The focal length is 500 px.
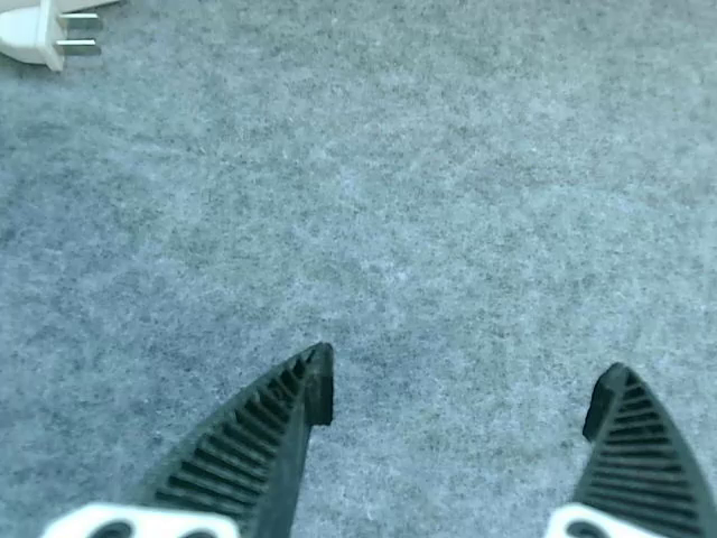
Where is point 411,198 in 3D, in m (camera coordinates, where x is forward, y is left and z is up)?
(0.185, -0.015, 0.026)

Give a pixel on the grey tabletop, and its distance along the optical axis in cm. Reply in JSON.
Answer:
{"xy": [448, 168], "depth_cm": 19.2}

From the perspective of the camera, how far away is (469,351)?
0.548 ft

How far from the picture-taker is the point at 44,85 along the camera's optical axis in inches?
7.40

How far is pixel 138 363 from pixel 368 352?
7.1 cm

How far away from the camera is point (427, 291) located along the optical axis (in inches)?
6.79

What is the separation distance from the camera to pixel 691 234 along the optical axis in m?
0.193

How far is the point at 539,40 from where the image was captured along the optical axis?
0.724 ft

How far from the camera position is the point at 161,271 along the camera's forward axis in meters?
0.167

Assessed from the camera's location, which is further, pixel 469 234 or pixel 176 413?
pixel 469 234

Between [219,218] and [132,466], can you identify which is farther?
[219,218]

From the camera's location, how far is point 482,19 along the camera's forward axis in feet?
0.727

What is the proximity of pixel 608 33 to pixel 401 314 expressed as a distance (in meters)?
0.165

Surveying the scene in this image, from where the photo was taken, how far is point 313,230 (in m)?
0.176

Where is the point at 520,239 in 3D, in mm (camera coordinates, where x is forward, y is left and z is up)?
(184, -54, 11)

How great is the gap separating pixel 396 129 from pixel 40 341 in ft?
0.461

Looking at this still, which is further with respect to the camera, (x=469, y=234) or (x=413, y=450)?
(x=469, y=234)

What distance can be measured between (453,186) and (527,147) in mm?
37

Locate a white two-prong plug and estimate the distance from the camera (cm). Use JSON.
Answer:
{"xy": [34, 31], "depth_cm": 18.0}
